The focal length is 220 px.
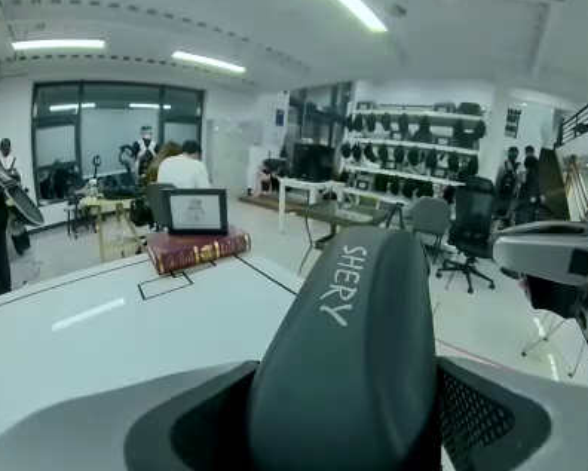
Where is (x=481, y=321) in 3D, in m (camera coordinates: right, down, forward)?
(1.450, 0.687, 1.283)

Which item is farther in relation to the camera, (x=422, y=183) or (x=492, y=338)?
(x=422, y=183)

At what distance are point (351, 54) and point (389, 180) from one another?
2.150 meters

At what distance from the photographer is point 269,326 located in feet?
1.046

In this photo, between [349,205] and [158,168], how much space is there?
1.912m

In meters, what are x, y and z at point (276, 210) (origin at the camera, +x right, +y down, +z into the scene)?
(-0.339, -0.494, 4.427)

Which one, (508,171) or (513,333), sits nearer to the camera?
(513,333)

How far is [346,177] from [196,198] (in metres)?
3.104

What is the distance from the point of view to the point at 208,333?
30.1cm

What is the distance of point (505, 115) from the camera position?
1856mm

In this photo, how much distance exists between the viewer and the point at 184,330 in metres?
0.304

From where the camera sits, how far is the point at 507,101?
1.805 metres

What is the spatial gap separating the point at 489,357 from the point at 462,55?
3.466 m

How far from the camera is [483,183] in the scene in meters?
1.831

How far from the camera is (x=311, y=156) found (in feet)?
8.966

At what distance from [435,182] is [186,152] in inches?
110.22

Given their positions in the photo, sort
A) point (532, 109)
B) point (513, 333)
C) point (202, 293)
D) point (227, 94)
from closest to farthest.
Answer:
1. point (202, 293)
2. point (513, 333)
3. point (532, 109)
4. point (227, 94)

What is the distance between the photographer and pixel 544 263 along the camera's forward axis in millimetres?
96

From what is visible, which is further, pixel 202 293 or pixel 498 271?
pixel 498 271

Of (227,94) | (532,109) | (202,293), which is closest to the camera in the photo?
(202,293)

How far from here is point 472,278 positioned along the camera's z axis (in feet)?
6.260

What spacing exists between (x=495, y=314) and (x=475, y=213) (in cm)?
111.1

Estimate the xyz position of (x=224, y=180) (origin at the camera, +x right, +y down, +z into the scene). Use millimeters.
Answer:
(-1566, -1227, 5035)
